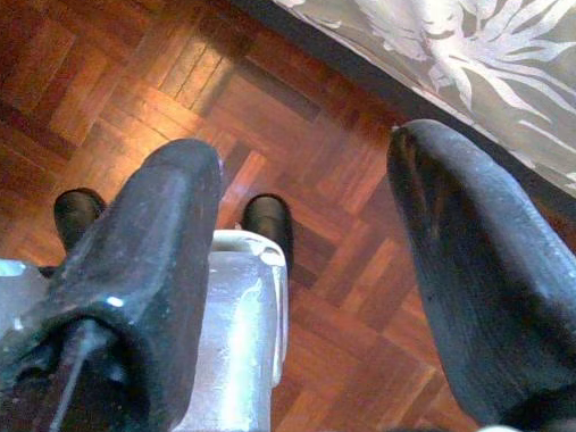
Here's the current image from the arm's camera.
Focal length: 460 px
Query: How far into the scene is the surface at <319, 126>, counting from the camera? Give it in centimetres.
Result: 64.5 centimetres.
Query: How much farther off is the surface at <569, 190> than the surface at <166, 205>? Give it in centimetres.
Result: 37.9 centimetres.
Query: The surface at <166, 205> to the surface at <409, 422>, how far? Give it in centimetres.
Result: 73.8 centimetres.
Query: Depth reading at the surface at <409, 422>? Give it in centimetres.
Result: 69.6 centimetres.
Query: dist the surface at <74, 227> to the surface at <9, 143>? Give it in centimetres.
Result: 16.3 centimetres.
